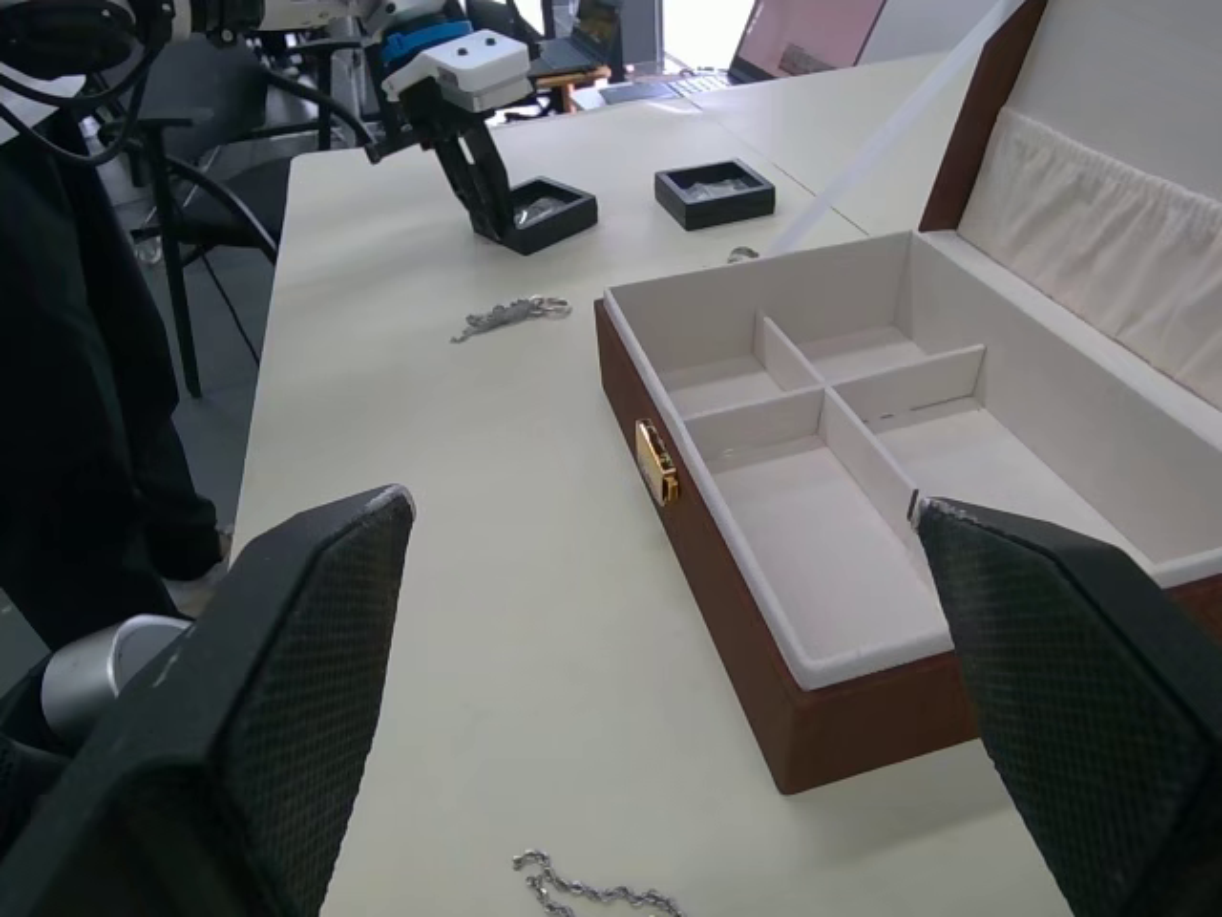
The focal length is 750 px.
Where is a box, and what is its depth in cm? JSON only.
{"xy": [697, 211], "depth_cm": 51.8}
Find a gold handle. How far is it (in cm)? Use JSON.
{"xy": [659, 472], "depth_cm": 26.2}
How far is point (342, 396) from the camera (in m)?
0.40
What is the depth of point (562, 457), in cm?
34.3
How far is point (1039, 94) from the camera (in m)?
0.32
